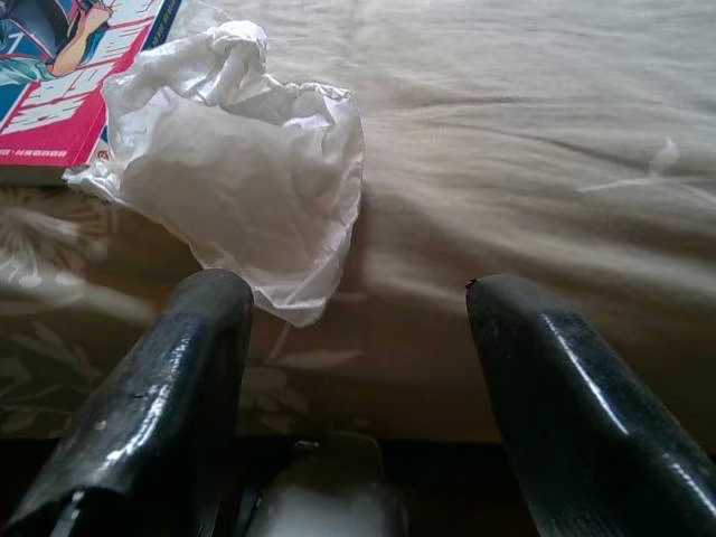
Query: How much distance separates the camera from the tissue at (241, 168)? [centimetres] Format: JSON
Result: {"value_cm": 19.0}
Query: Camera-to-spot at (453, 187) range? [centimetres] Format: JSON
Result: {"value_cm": 19.8}
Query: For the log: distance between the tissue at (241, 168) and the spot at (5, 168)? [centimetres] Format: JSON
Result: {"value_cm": 11.3}
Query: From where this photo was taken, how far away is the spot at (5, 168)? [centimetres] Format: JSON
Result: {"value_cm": 20.5}
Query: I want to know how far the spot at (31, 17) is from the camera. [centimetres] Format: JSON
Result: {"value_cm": 25.8}
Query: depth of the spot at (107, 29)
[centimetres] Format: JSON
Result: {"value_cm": 25.1}
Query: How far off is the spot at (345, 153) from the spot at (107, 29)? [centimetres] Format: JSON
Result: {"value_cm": 16.6}
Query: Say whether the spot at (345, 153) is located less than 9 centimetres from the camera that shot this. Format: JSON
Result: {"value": false}
